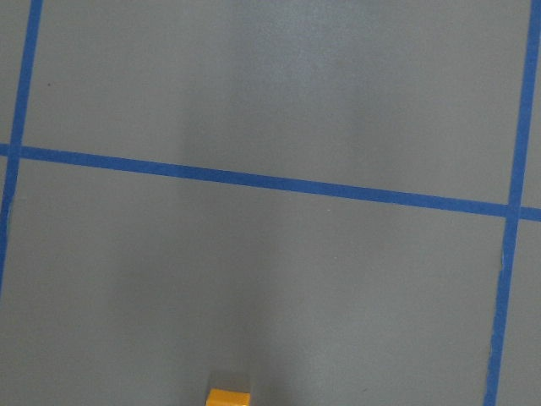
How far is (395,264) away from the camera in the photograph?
308mm

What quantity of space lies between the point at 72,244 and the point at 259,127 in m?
0.18

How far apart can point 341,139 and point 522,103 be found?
0.15 meters

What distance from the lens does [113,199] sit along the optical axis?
12.41 inches

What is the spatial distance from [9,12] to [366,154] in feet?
1.03

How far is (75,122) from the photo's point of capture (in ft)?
1.04

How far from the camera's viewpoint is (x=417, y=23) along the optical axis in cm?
31.0

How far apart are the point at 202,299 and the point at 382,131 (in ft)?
0.64

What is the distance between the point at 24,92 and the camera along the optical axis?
0.32 metres

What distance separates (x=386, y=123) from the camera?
310 millimetres

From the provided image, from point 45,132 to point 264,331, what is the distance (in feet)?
0.79

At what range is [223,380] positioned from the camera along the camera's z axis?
0.31 m

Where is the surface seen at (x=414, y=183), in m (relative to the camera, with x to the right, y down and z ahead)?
(0.113, -0.015, 0.309)

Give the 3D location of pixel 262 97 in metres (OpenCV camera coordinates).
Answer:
(-0.007, -0.083, 0.313)

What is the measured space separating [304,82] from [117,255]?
0.20 metres

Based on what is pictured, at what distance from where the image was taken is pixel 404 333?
0.31 metres

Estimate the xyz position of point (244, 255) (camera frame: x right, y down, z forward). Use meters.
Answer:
(-0.021, 0.042, 0.312)

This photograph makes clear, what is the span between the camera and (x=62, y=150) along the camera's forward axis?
31.7 cm
